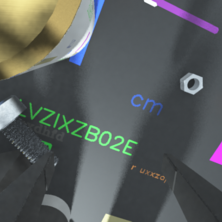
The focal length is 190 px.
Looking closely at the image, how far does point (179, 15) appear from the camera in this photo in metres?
0.159

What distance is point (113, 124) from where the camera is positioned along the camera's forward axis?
185 mm

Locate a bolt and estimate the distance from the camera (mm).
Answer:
(14, 127), 154 mm

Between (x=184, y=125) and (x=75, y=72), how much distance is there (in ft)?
0.384

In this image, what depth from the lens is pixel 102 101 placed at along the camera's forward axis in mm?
177

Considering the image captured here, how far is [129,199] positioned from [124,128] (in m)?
0.087

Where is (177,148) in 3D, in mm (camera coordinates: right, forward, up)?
(68, 199, -39)

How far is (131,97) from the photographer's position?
0.585ft

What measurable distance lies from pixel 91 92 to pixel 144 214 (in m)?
0.157

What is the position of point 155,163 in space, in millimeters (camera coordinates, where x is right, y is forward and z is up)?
(46, 203, -55)

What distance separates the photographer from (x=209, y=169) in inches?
8.27

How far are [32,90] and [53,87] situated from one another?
2.0 centimetres

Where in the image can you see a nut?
(196, 85)

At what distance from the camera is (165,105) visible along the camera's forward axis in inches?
7.22

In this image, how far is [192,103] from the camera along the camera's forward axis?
0.184 metres

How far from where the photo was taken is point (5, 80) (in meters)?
0.165
